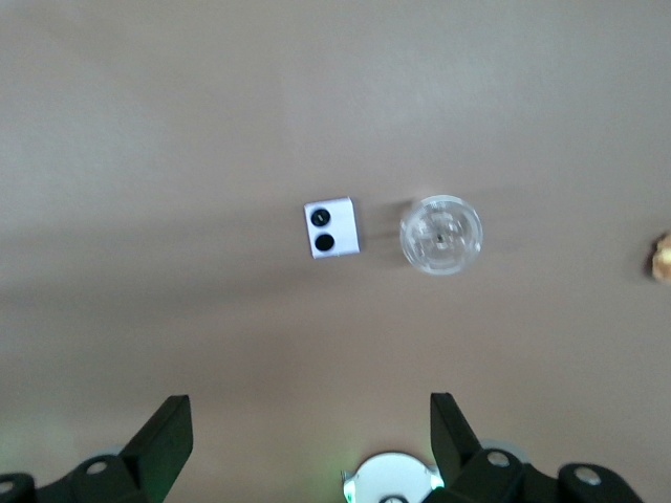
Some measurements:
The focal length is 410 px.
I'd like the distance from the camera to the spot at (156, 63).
Approx. 59.3 cm
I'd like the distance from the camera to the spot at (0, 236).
Approx. 67.9 cm
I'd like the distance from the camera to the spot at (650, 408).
Approx. 69.4 cm
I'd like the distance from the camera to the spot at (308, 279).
Approx. 66.8 cm
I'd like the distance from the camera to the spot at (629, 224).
Approx. 61.3 cm
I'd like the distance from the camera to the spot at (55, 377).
Approx. 74.7 cm
